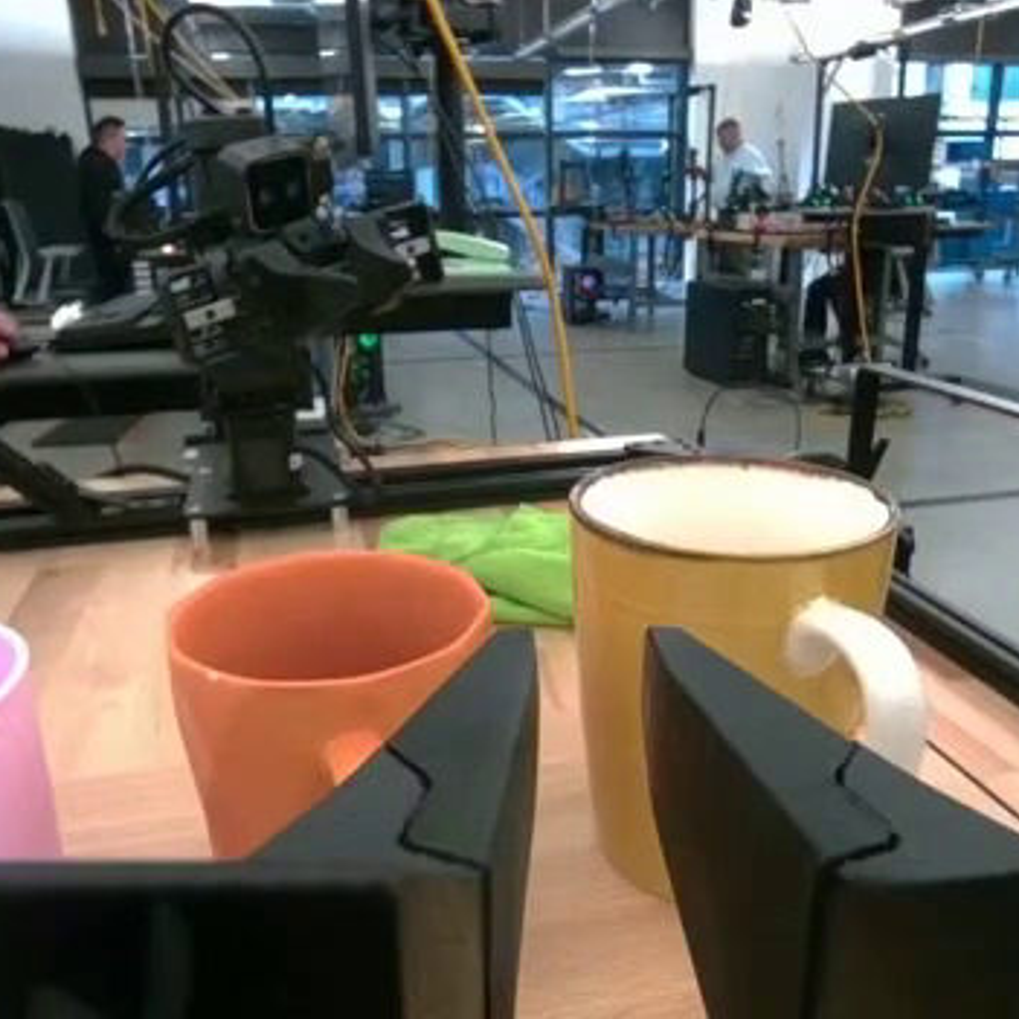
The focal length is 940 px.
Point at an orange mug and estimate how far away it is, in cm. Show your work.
Pixel: (323, 637)
Endpoints: (186, 748), (435, 562)
Size in pixels = √((435 - 186)² + (748 - 562)²) = 311 px
Real size ≈ 9.0 cm
Distance = focal length · real size / size in pixels = 940 · 9.0 / 311 = 27.2 cm
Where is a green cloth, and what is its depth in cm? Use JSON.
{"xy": [509, 550], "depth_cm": 63.2}
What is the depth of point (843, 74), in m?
5.154
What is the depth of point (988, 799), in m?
0.410
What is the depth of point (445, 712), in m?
0.081
